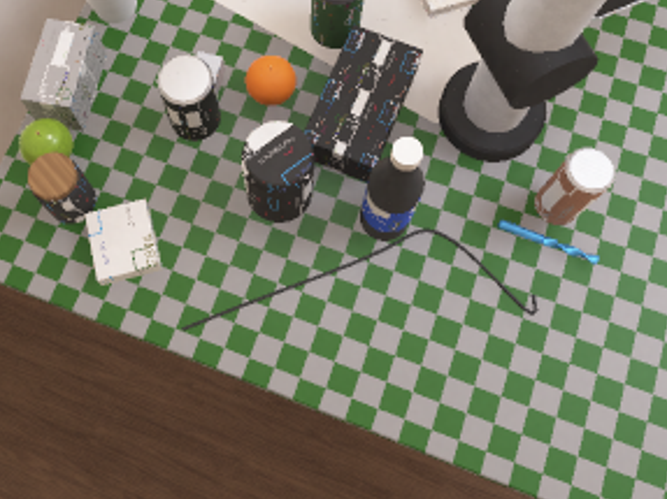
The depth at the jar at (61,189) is 927 millimeters.
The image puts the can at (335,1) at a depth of 986 millimeters.
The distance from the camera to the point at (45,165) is 933 millimeters.
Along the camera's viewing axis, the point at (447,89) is 1057 millimeters out.
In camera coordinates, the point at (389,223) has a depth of 967 millimeters.
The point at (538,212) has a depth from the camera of 1052 millimeters.
